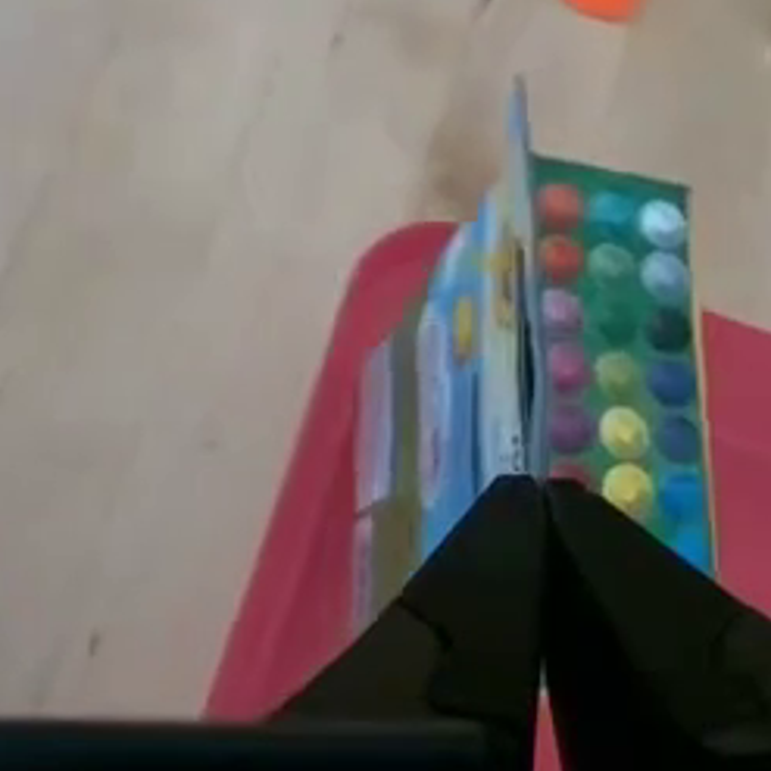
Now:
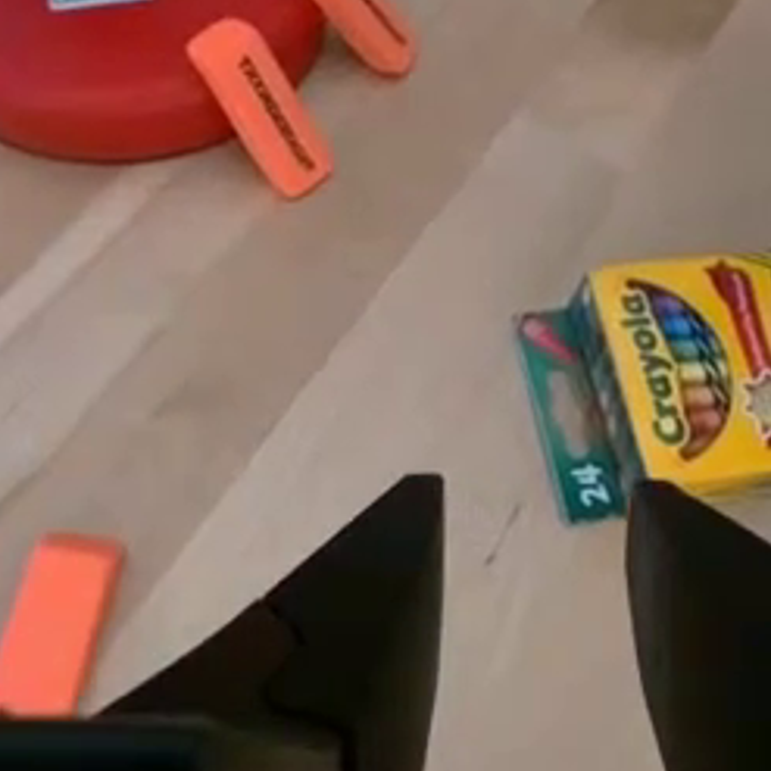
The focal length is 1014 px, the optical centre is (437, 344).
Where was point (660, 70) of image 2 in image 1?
out of view
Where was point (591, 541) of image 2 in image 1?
out of view
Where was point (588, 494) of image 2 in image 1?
out of view
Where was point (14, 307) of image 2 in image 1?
out of view
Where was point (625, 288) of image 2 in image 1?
out of view
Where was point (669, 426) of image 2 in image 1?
out of view
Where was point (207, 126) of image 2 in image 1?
out of view
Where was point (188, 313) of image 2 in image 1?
out of view
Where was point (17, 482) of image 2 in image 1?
out of view
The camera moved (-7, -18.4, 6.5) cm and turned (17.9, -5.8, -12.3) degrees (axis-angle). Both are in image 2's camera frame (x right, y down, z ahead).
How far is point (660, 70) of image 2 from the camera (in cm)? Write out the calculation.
Match in image 1: out of view, so can't triangulate
Estimated depth: about 38.9 cm
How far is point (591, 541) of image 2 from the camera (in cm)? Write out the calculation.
Match in image 1: out of view, so can't triangulate
Estimated depth: about 29.8 cm
